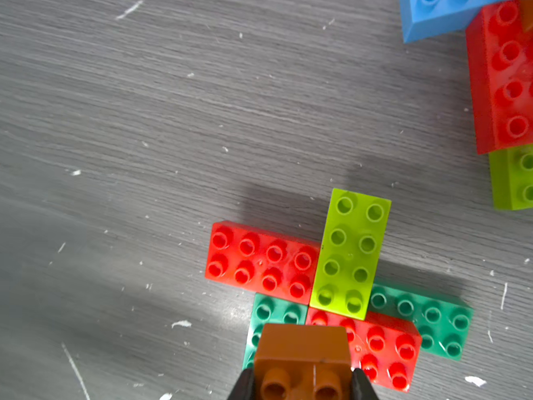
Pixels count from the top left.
Width across the lime brick at [358, 213], please. Use cm. A rough figure will do. Tell me briefly.
That'd be about 3 centimeters.
What's the span of the lime brick at [358, 213] along its longest direction, in cm? A rough figure will do. Tell me briefly.
Looks like 6 centimeters.
checking depth order, the lime brick at [358, 213] or the small orange-brown square brick at [301, 358] nearer the camera? Tell me briefly.
The small orange-brown square brick, I think.
